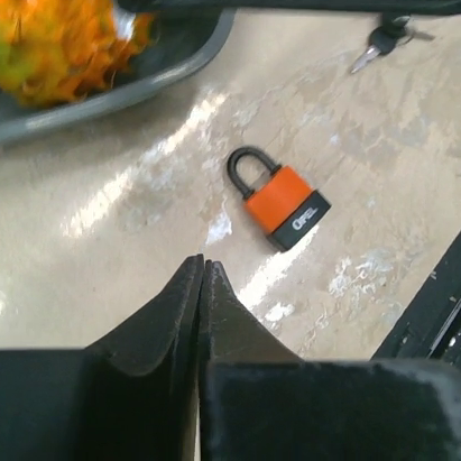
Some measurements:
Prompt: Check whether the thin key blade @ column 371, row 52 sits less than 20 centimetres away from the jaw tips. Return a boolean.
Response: False

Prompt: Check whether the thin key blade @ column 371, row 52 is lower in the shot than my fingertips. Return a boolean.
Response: False

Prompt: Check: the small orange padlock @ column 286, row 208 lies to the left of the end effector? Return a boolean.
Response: False

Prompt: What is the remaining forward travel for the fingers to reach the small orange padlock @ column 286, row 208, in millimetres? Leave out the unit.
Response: 101

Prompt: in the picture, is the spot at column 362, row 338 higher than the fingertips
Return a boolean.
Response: False

